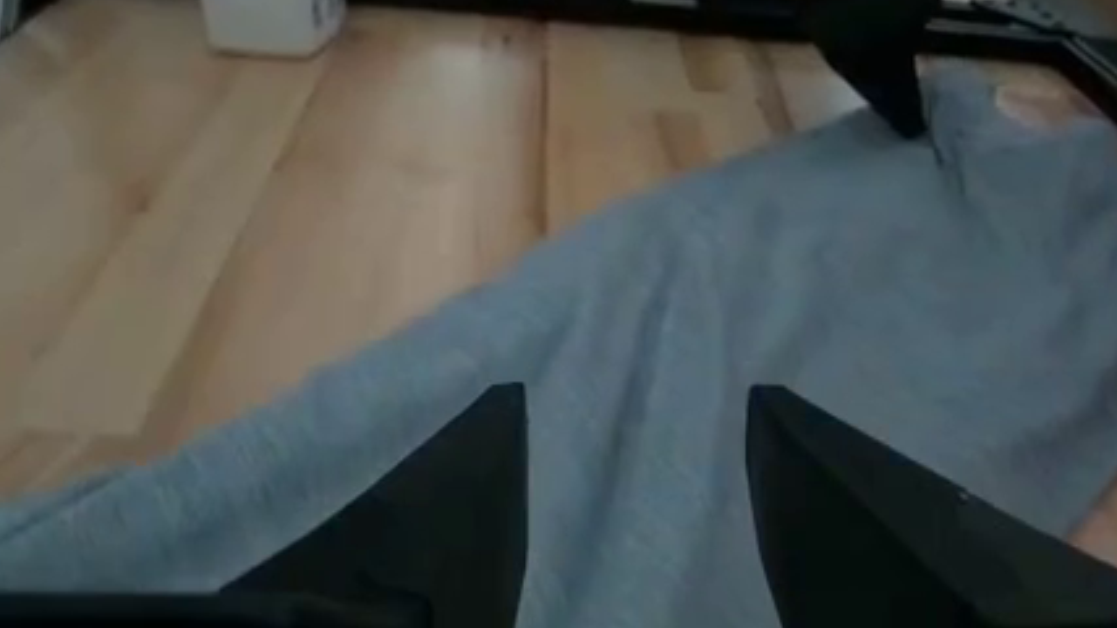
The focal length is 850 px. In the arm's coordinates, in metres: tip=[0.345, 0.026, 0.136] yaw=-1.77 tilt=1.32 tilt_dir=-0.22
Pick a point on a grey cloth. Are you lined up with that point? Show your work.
Grey cloth: pixel (940, 283)
Going straight down, the gripper lands: below the image
Gap right in the image: about 0.172 m
Gap up in the image: about 0.232 m
Image right, in the arm's axes = (cos(yaw), sin(yaw)) = (cos(-1.77), sin(-1.77)) = (-0.198, -0.980)
Image up, in the arm's axes = (-sin(yaw), cos(yaw)) = (0.980, -0.198)
Move = gap right * image right + gap up * image up = 0.172 * (-0.198, -0.980) + 0.232 * (0.980, -0.198) = (0.193, -0.214) m
Target = tip + move = (0.345, 0.026) + (0.193, -0.214) = (0.538, -0.188) m
Distance to move = sqrt(0.193^2 + (-0.214)^2) = 0.288 m
Lined up (within 0.02 m)? 0.288 >= 0.02, so no
